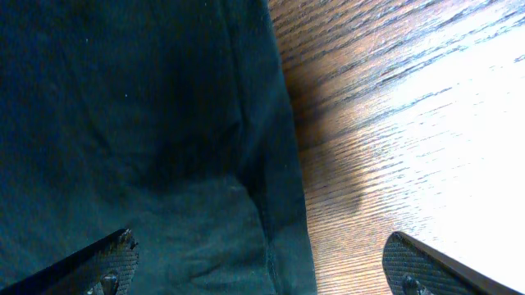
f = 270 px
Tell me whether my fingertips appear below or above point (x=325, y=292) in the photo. above
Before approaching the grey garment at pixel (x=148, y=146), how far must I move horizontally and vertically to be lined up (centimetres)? left by 4.6 cm, up by 2.6 cm
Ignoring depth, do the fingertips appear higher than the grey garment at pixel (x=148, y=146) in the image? no
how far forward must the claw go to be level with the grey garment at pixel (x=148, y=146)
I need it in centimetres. 2.8 cm
